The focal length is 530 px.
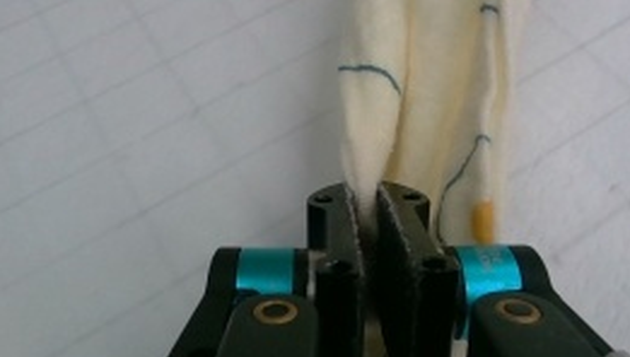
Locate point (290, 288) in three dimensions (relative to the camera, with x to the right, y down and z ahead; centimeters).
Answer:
(-0.4, 1.7, 8.0)

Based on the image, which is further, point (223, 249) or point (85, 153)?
point (85, 153)

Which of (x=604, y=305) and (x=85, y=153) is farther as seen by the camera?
(x=85, y=153)

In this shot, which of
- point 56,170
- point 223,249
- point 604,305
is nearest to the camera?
point 223,249

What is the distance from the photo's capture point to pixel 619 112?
13.1 centimetres

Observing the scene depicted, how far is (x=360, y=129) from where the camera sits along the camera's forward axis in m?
0.11

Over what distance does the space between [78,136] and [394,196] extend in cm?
8.6

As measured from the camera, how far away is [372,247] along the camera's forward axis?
9.6cm

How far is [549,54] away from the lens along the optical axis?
0.462ft

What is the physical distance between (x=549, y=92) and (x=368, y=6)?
0.167ft

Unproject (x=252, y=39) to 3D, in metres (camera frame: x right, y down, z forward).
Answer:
(-0.017, -0.038, 0.148)

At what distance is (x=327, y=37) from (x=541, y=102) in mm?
59

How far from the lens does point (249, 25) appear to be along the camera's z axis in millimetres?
150

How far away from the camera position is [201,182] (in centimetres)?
12.6

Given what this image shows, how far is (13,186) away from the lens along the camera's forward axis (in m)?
0.13

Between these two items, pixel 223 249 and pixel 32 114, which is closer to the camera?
pixel 223 249

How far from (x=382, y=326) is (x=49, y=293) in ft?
0.24

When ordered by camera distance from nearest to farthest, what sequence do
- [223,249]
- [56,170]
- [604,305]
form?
[223,249]
[604,305]
[56,170]

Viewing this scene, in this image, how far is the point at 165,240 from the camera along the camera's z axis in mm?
119

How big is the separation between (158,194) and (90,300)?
28 mm

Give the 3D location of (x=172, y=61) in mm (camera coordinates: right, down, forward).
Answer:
(-39, -32, 145)

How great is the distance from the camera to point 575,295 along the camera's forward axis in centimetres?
10.9
